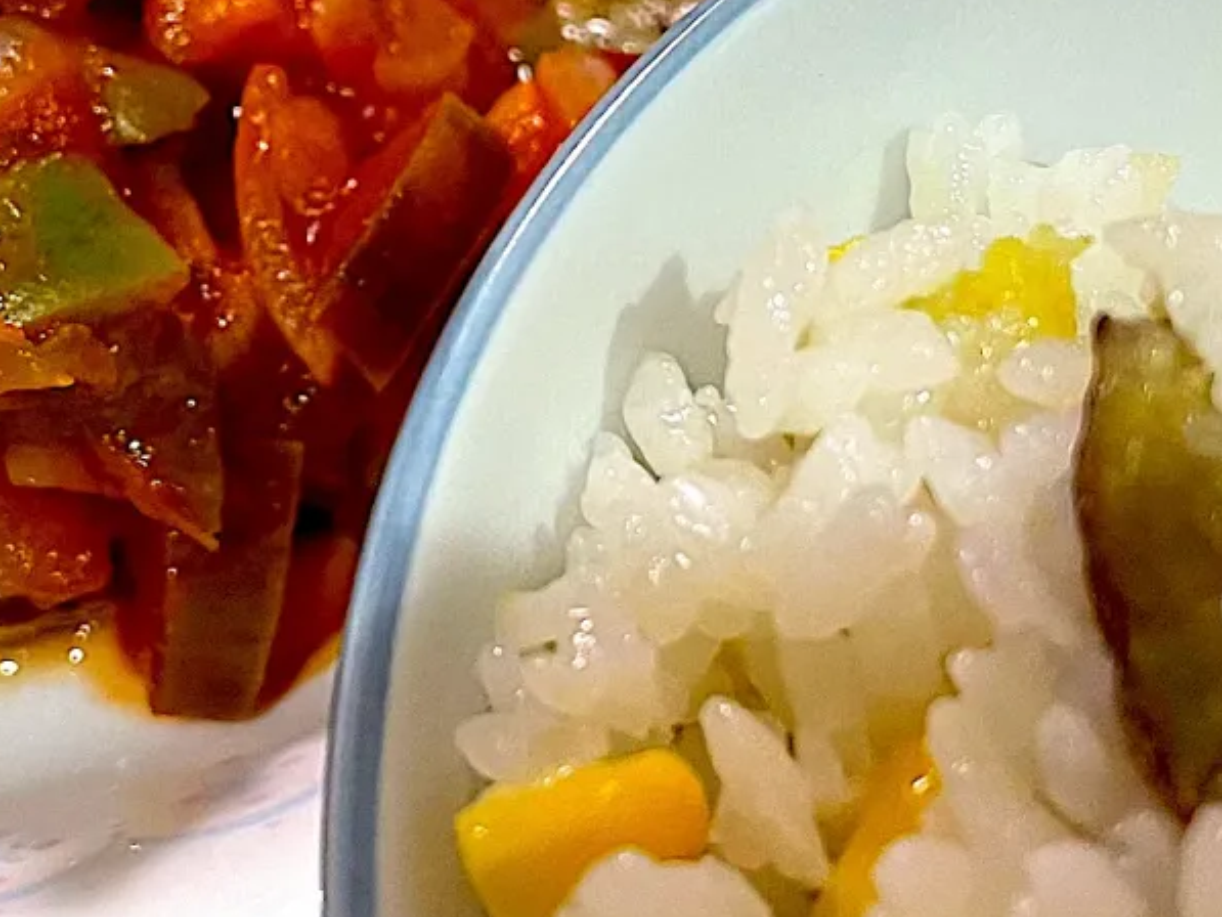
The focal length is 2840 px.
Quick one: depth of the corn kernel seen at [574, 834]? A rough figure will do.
5 inches
